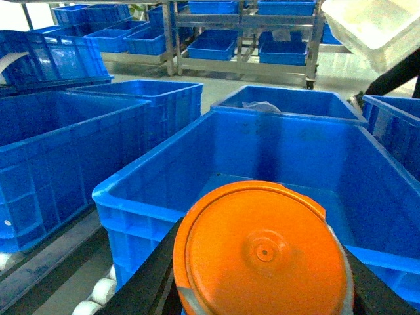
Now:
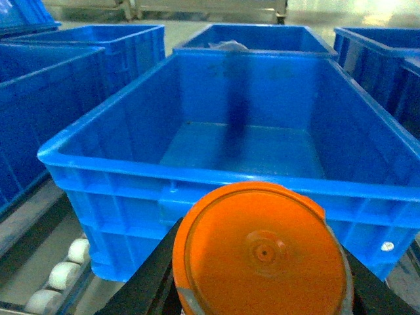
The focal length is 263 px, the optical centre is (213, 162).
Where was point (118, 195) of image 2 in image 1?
[155, 239]
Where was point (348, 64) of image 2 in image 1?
[378, 131]
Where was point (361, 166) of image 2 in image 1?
[393, 236]
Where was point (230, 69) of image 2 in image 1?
[262, 128]
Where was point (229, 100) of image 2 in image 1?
[259, 156]
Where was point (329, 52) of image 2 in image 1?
[358, 119]
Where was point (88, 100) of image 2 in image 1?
[129, 145]
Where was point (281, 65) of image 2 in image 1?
[311, 129]
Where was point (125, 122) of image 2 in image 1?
[164, 170]
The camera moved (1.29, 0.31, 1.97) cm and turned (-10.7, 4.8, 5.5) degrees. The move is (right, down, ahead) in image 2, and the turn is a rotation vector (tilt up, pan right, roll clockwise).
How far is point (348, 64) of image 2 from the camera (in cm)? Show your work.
In image 1: (378, 131)
Lens distortion: small
Corrected for the turn = (378, 131) rotated by (10.7, -4.8, -5.5) degrees = (349, 67)
Disparity in y = 67 − 64 = 3 px, too small to triangulate
Depth ≈ 77.5 cm
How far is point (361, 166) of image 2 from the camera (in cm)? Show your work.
In image 1: (393, 236)
Lens distortion: small
Corrected for the turn = (393, 236) rotated by (10.7, -4.8, -5.5) degrees = (361, 168)
Disparity in y = 168 − 166 = 2 px, too small to triangulate
Depth ≈ 32.1 cm
